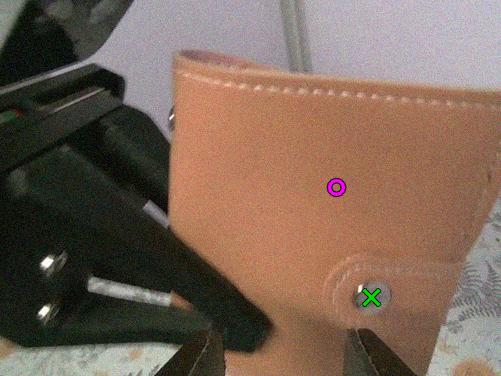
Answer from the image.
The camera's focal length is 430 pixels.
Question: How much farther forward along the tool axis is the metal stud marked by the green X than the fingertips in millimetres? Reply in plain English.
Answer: 16 mm in the pointing direction.

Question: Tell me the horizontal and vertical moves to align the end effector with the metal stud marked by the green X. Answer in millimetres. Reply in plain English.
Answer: Needs 20 mm to the right and 3 mm up to point at the metal stud marked by the green X.

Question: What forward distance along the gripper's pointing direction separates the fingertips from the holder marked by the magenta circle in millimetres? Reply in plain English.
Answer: The holder marked by the magenta circle: 18 mm.

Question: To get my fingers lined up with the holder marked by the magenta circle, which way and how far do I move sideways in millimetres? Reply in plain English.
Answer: Should be 10 mm to the right.

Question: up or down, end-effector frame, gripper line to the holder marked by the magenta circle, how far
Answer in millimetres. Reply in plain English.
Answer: Shift 32 mm up to line up.

